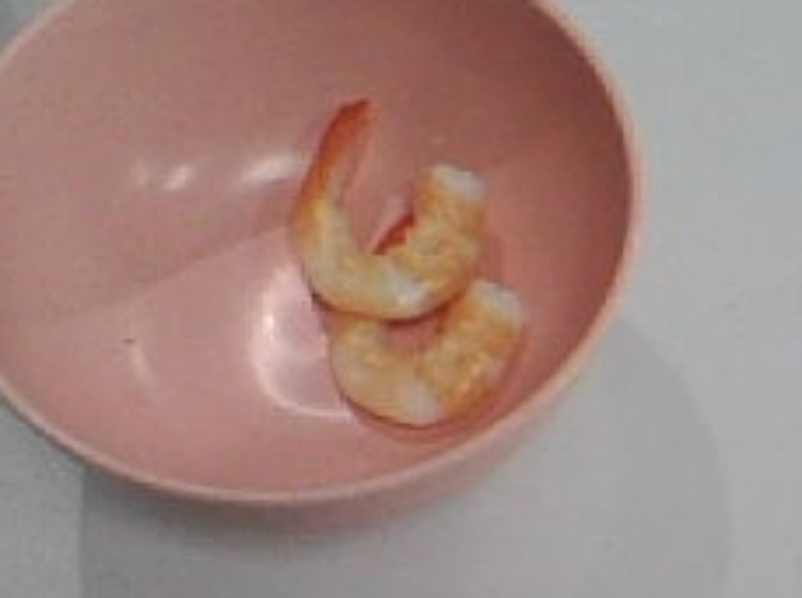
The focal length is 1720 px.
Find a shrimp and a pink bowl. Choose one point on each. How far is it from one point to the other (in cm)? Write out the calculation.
Shrimp: pixel (411, 382), depth ≈ 36.2 cm
Pink bowl: pixel (131, 148), depth ≈ 36.7 cm
Offset in the image plane ≈ 7.8 cm
Depth offset = 36.7 - 36.2 = 0.5 cm
Distance = √(offset in the image plane² + depth offset²) = √(7.8² + 0.5²) = 7.8 cm
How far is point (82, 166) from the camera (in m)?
0.359
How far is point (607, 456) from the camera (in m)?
0.374
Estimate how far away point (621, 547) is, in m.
0.366
